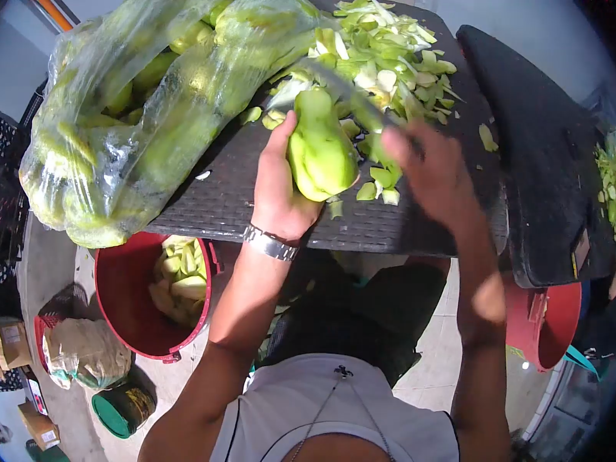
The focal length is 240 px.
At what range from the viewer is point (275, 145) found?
239 mm

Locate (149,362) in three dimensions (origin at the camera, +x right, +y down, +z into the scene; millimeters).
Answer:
(-805, 692, 888)

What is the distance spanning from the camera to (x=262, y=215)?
0.249 m

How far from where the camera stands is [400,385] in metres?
0.881

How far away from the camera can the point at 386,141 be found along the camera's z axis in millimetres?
205

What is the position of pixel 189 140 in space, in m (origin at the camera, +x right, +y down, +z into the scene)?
(-0.161, -0.126, 0.282)

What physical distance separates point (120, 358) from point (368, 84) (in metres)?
1.424

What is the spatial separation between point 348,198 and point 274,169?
145 mm

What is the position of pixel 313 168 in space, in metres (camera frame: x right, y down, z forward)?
(0.006, -0.064, 0.239)

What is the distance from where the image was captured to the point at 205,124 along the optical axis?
28.7 centimetres

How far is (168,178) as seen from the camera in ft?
0.938

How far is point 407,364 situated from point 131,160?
0.654 metres

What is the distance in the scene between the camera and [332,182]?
23.8 cm

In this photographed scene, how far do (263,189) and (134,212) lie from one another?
0.626 feet

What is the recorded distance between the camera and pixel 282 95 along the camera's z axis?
1.220 ft

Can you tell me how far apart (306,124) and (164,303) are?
839 millimetres

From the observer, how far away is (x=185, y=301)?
764 mm
